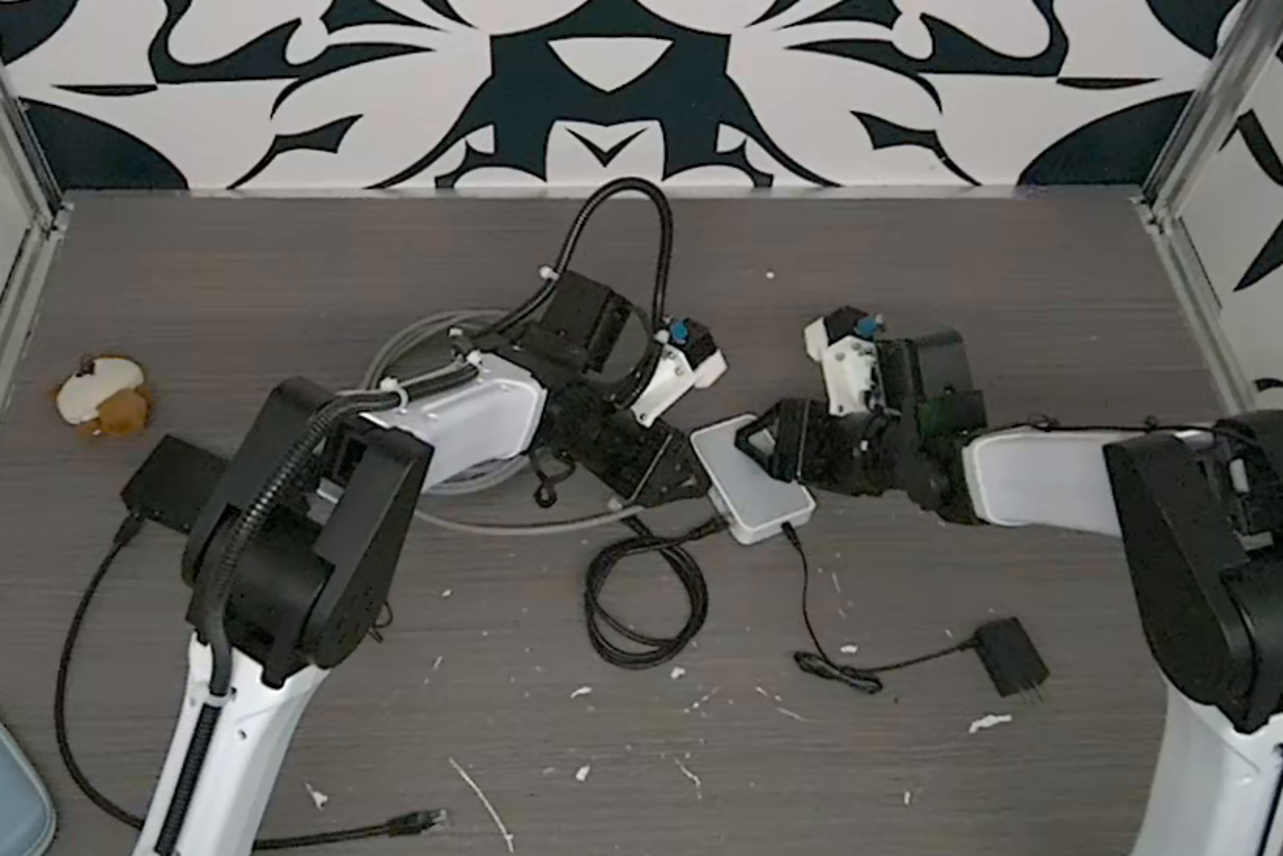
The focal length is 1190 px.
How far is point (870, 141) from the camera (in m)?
1.253
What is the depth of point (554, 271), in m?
0.893
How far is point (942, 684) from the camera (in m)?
0.912
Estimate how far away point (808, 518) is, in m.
0.990
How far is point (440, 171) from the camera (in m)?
1.273
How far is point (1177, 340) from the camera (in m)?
1.147
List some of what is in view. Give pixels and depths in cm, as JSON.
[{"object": "black ethernet cable", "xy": [427, 820], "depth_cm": 83.4}, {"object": "brown white round toy", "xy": [110, 398], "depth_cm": 104.0}]
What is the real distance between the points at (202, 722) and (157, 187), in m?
0.793
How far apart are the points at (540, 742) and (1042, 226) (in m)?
0.778
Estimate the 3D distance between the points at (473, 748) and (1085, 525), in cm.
46.3
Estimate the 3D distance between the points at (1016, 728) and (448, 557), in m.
0.454
